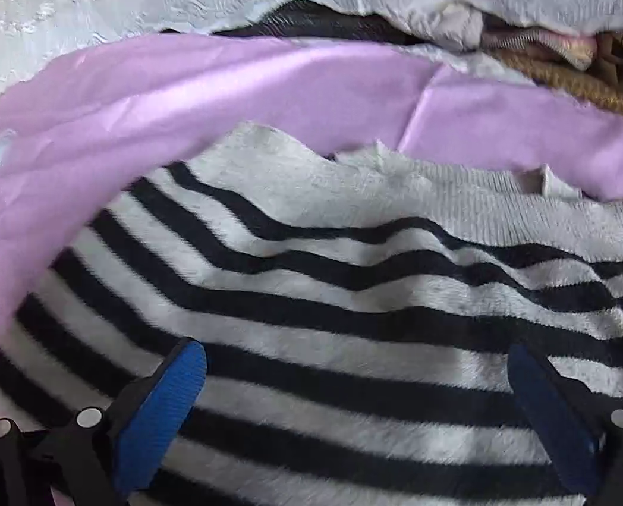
Looking through the camera, pixel <469, 88> is about twenty-seven centimetres away.
The segment joining pixel <374, 31> and pixel <293, 50> has a length of sixteen centimetres.
From where the picture was taken, pixel <102, 399> is about twelve centimetres away.
Pixel <102, 399> and pixel <231, 168> are fourteen centimetres apart.
The vector from pixel <469, 88> to pixel <500, 210> has a length of fifteen centimetres.
Between pixel <374, 31> and pixel <293, 50>, the greater distance from the camera belongs to pixel <374, 31>.
